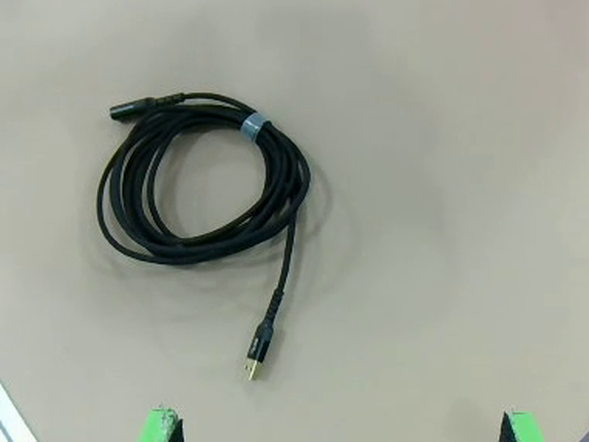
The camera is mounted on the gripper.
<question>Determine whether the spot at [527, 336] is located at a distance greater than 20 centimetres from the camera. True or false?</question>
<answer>true</answer>
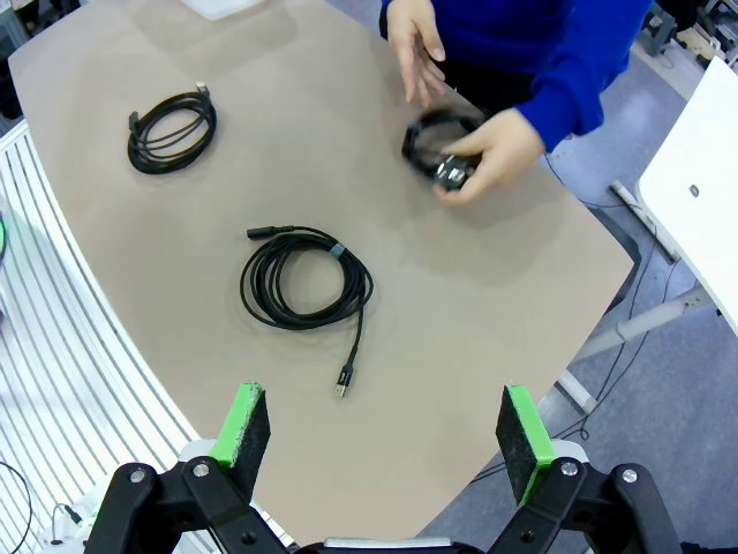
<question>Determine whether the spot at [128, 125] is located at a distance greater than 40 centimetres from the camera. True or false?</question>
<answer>true</answer>
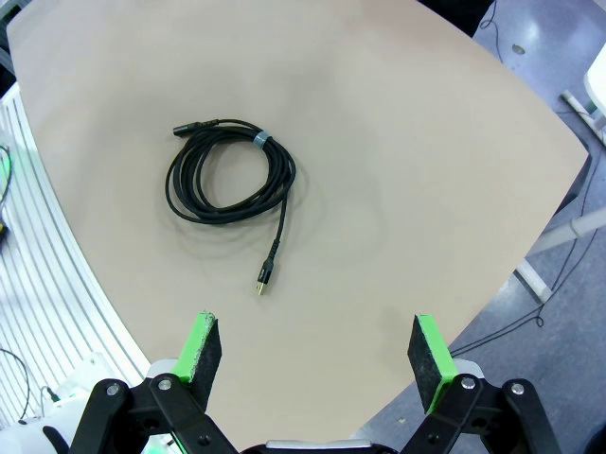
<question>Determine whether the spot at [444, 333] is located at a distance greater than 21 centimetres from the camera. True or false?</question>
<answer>true</answer>
